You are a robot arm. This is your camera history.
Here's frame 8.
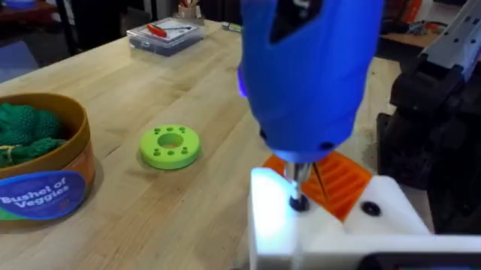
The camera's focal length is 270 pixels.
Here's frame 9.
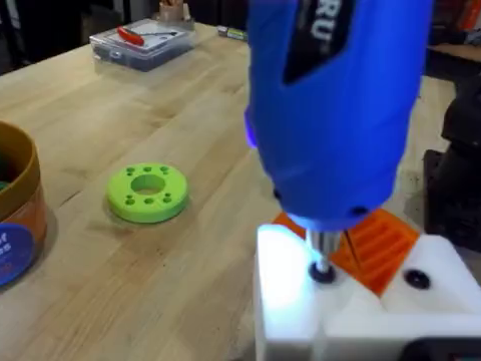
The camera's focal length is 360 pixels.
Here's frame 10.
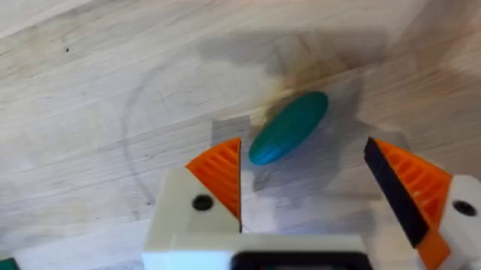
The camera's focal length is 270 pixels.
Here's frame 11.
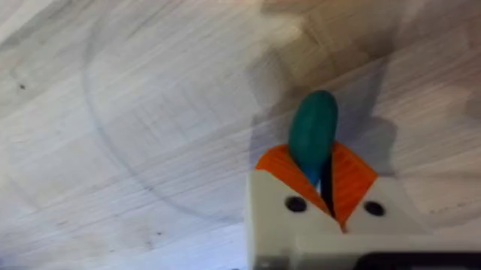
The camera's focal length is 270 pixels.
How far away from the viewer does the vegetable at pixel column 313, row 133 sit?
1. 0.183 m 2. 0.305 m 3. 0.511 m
1
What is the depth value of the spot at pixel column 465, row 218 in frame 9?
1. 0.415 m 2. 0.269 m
1
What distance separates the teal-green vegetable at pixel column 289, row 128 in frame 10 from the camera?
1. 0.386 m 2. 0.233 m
2
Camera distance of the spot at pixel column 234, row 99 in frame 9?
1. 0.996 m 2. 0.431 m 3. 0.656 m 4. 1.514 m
3
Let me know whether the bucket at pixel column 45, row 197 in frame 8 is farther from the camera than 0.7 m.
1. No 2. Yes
1
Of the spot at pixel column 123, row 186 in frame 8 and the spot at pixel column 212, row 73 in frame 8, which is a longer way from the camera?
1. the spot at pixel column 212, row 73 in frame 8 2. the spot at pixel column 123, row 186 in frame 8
1
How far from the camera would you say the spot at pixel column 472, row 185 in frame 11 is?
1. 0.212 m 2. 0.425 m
1
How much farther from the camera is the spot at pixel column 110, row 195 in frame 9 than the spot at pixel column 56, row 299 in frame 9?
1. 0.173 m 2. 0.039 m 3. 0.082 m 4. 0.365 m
3
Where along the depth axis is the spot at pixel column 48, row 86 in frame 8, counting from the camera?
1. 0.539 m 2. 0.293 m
1
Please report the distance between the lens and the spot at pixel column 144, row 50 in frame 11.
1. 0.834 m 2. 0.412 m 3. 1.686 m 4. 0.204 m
4
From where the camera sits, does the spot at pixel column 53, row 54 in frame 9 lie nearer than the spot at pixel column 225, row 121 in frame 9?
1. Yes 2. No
2
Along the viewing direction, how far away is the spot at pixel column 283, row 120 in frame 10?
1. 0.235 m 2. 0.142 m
1
